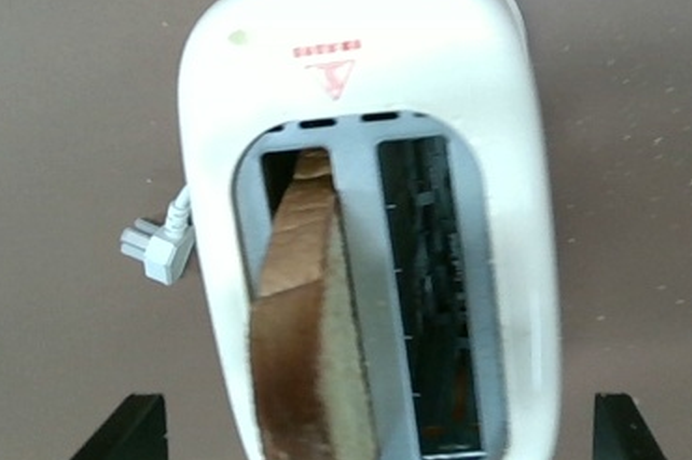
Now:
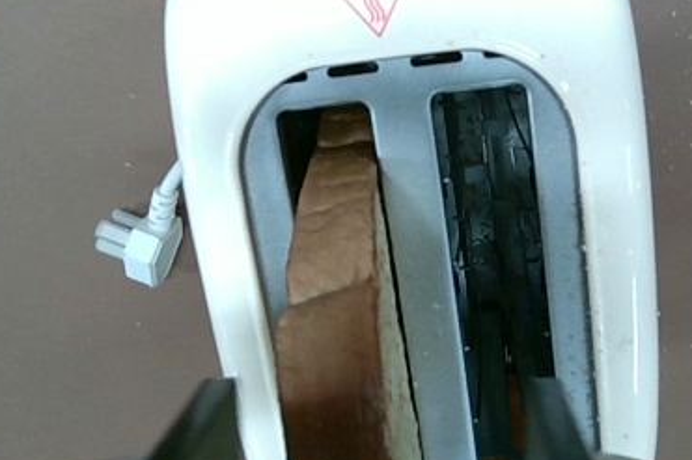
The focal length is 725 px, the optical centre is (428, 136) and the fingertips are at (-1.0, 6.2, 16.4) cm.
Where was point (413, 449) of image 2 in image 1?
[359, 412]
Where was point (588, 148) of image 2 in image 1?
[494, 185]
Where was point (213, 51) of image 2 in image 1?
[214, 108]
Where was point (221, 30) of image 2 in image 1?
[219, 93]
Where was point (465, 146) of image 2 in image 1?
[430, 172]
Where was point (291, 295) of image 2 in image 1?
[262, 290]
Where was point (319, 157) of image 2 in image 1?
[293, 187]
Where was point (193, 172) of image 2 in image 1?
[197, 196]
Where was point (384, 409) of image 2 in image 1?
[319, 370]
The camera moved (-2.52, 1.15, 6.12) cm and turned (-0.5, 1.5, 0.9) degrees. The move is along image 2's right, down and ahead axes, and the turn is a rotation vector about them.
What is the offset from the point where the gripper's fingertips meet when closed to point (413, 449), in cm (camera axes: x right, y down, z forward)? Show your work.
Match in image 1: (359, 412)
Lens distortion: small
Corrected for the turn = (359, 412) rotated by (0.5, -1.5, -0.9) degrees = (344, 407)
Shift in x = 344 − 413 = -69 px
Pixels from centre = 344 − 428 = -84 px
Depth = (focal length × move right − pixels from centre × move ahead) ÷ shift = (725 × (-2.52) − (-84) × 6.12) ÷ (-69) = (-1827 − (-514.08)) ÷ (-69) = -1312.92 ÷ (-69) = 19.0 cm
Right of the camera = (x − centre x) × depth ÷ focal length = (413 − 428) × 19.0 ÷ 725 = -0.4 cm
Down from the camera = (y − centre y) × depth ÷ focal length = (449 − 136) × 19.0 ÷ 725 = 8.2 cm
From the fingertips = (right, down, depth) − fingertips = (-0.4, 8.2, 19.0) − (-1.0, 6.2, 16.4) = (0.6, 2.0, 2.6) cm
Between the fingers? no
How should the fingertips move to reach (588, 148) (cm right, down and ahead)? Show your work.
Match in image 1: (494, 185)
Lens distortion: small
Corrected for the turn = (494, 185) rotated by (0.5, -1.5, -0.9) degrees = (476, 178)
Shift in x = 476 − 588 = -112 px
Pixels from centre = 476 − 428 = 48 px
Depth = (focal length × move right − pixels from centre × move ahead) ÷ shift = (725 × (-2.52) − 48 × 6.12) ÷ (-112) = (-1827 − 293.76) ÷ (-112) = -2120.76 ÷ (-112) = 18.9 cm
Right of the camera = (x − centre x) × depth ÷ focal length = (588 − 428) × 18.9 ÷ 725 = 4.2 cm
Down from the camera = (y − centre y) × depth ÷ focal length = (148 − 136) × 18.9 ÷ 725 = 0.3 cm
From the fingertips = (right, down, depth) − fingertips = (4.2, 0.3, 18.9) − (-1.0, 6.2, 16.4) = (5.2, -5.9, 2.5) cm
Between the fingers? no
